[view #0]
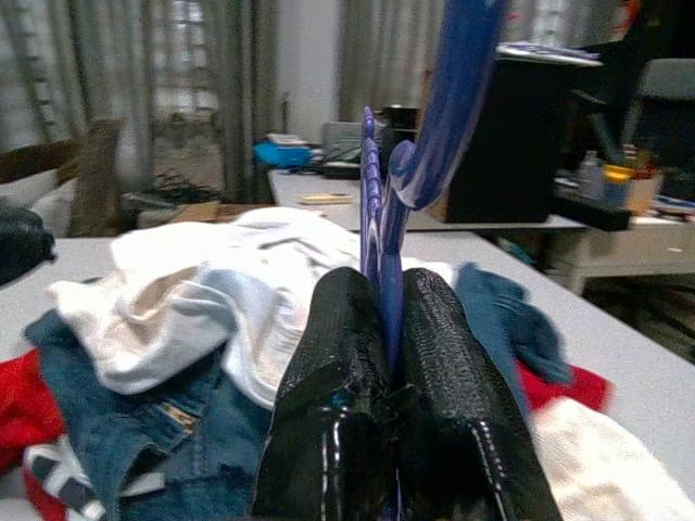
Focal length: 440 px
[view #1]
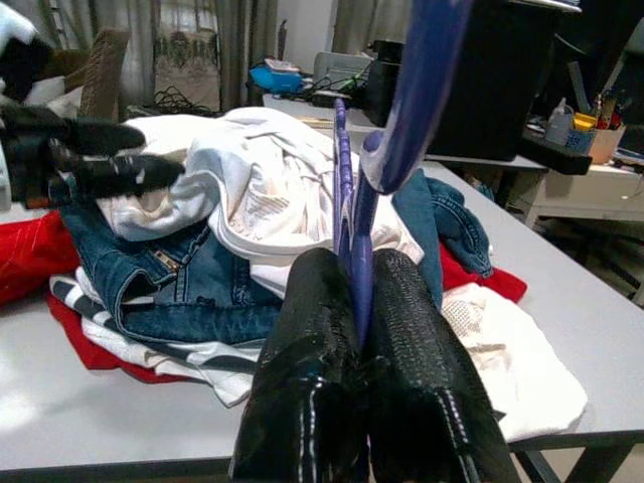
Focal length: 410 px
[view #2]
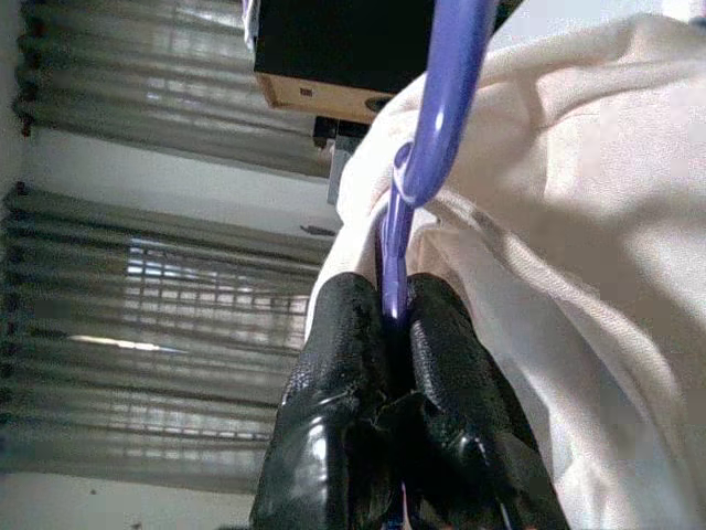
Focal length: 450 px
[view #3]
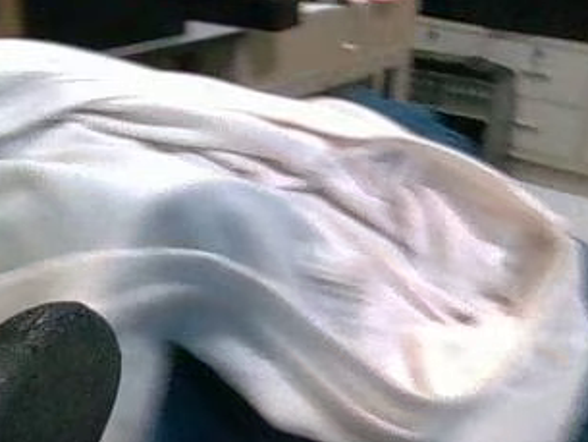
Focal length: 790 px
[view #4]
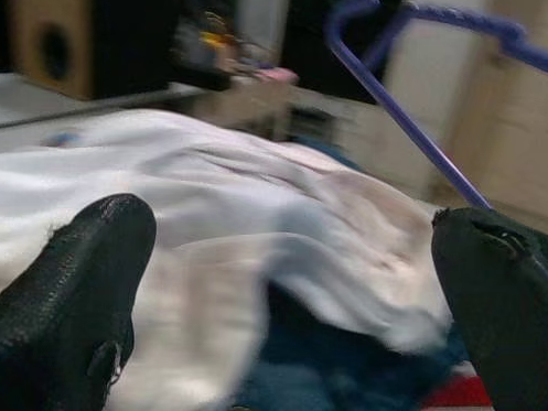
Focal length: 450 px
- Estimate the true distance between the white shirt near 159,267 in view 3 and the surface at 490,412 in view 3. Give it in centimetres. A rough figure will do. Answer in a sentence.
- distance from the white shirt near 159,267 in view 3 to the surface at 490,412 in view 3 is roughly 10 cm
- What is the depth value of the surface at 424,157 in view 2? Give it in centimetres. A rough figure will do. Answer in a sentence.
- The surface at 424,157 in view 2 lies at roughly 6 cm from the camera.
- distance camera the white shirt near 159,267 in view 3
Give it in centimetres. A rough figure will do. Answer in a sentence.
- The z-distance from the camera to the white shirt near 159,267 in view 3 is 18 cm.
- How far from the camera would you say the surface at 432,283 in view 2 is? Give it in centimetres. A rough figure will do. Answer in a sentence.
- The camera sees the surface at 432,283 in view 2 at a depth of 8 cm.
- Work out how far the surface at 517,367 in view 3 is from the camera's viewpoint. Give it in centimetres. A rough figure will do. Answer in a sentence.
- The surface at 517,367 in view 3 is at a depth of 23 cm.
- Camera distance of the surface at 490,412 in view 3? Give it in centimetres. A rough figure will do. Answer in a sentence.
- In camera coordinates, the surface at 490,412 in view 3 has a depth of 22 cm.
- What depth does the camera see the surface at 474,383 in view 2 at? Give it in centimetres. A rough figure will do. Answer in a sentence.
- The z-distance from the camera to the surface at 474,383 in view 2 is 6 cm.
